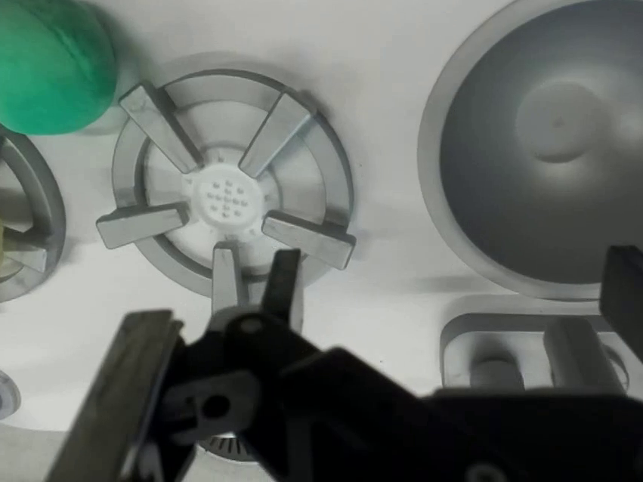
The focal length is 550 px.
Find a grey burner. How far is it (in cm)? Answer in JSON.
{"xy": [319, 236], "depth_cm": 29.8}
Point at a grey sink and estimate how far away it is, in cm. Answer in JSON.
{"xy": [430, 143], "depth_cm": 28.2}
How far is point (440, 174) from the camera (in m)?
0.288
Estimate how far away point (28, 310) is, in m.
0.371
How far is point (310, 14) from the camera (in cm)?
27.6
